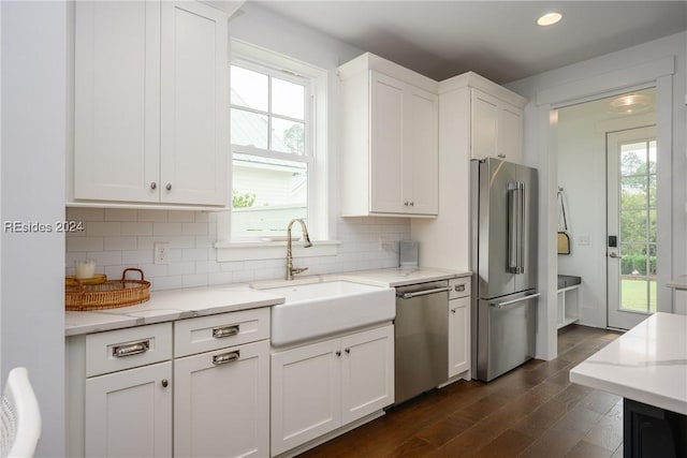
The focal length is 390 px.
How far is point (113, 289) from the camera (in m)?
1.70
